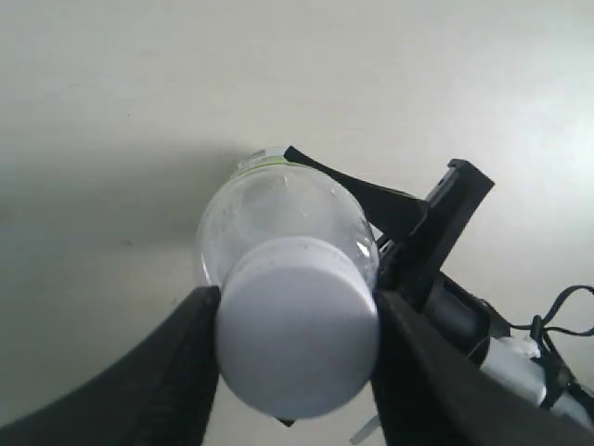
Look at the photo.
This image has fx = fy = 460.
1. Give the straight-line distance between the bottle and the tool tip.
2.6 centimetres
